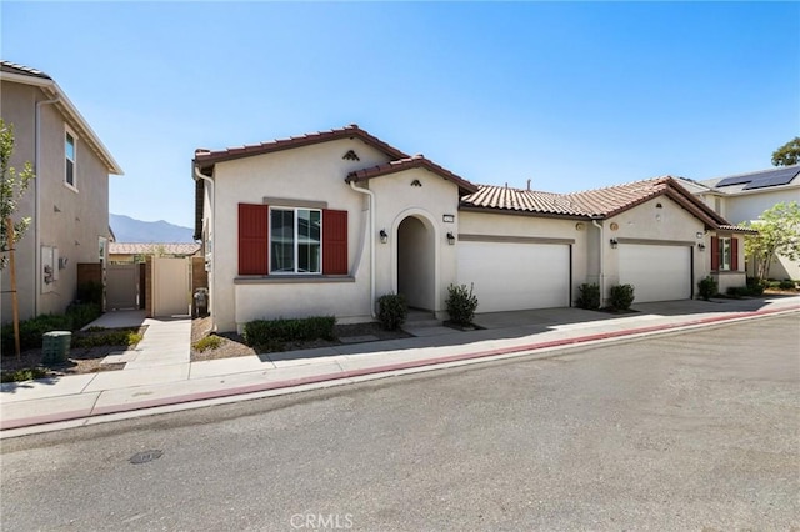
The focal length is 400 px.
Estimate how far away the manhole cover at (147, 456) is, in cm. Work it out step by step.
Edge pixels: (128, 461), (163, 452)
Actual size ≈ 40.0 cm
Apparent size = sqrt((163 - 128)^2 + (461 - 452)^2) = 36 px
Distance = focal length * actual size / apparent size = 400 * 40.0 / 36 = 444.4 cm
